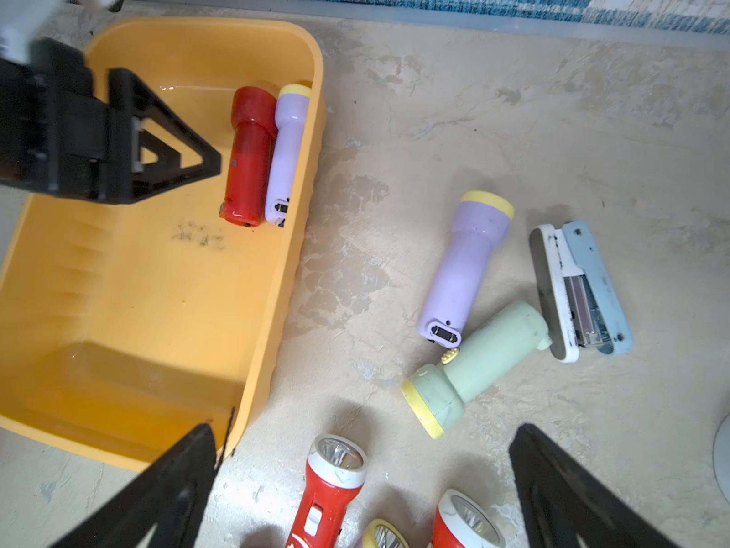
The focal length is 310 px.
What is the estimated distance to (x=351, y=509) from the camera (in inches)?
10.44

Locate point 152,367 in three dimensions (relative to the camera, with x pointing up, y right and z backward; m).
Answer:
(-0.087, -0.212, -0.309)

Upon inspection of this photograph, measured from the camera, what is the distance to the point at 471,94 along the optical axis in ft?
1.030

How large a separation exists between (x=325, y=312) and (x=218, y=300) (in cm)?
11.2

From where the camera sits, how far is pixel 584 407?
25.3cm

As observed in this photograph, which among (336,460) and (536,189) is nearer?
(336,460)

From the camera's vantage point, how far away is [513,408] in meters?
0.260

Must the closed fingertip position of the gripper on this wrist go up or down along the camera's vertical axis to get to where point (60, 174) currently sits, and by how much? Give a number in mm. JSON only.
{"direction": "up", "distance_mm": 95}

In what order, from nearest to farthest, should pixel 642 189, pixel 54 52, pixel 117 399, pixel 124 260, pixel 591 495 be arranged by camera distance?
pixel 591 495 → pixel 54 52 → pixel 642 189 → pixel 117 399 → pixel 124 260

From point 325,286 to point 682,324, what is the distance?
12.00 inches

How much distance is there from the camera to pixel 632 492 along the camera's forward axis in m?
0.238

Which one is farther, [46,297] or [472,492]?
[46,297]

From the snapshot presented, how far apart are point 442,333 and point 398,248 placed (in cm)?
9.0

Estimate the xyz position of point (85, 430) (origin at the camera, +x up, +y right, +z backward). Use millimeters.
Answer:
(-116, -222, -246)

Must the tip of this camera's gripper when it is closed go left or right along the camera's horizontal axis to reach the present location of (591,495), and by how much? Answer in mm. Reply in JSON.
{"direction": "right", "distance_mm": 49}

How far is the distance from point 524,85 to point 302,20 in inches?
10.30

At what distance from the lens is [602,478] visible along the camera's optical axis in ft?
0.795

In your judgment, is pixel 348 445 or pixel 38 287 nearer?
pixel 348 445

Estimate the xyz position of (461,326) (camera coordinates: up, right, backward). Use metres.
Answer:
(-0.040, 0.078, -0.250)

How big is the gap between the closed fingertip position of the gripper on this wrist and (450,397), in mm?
152

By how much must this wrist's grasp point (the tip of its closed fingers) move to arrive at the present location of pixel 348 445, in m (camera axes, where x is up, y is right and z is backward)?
(-0.082, -0.014, -0.160)

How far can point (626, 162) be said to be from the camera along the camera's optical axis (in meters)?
0.281

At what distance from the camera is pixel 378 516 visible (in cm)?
26.1

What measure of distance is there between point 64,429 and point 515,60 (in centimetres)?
51.0

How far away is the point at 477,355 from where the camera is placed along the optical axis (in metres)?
0.239

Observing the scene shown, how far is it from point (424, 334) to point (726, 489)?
241 mm

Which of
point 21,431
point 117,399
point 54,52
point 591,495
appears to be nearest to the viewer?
point 591,495
